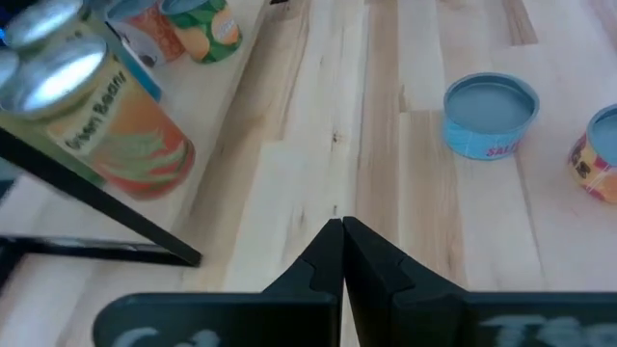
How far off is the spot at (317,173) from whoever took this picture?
Roughly 10.9 in.
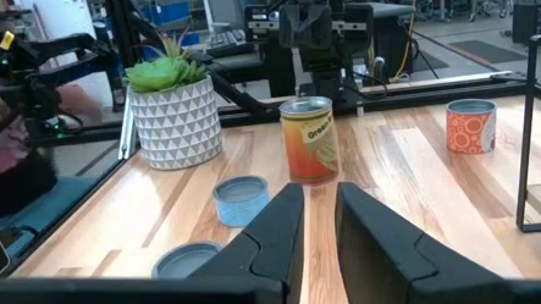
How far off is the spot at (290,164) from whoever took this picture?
Roughly 20.9 in.
